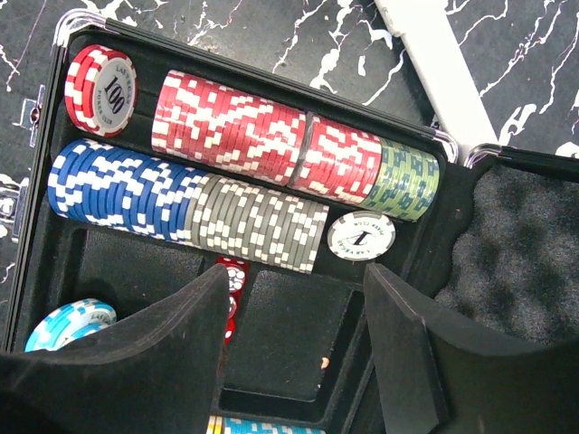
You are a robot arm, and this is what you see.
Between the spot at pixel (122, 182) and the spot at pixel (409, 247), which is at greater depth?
The spot at pixel (409, 247), I'd say.
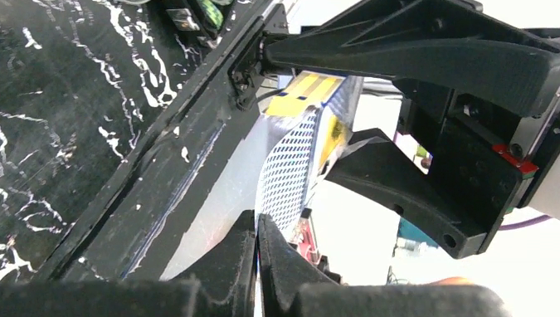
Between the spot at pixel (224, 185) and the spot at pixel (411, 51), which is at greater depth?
The spot at pixel (224, 185), I'd say.
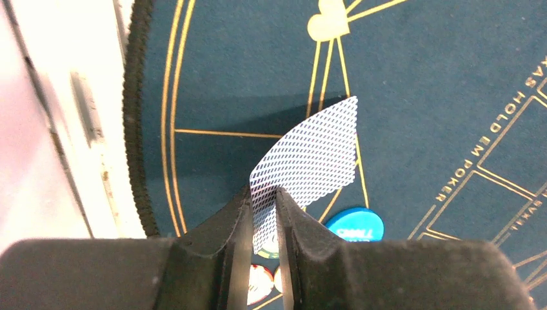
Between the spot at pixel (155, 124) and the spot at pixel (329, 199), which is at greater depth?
The spot at pixel (329, 199), I'd say.
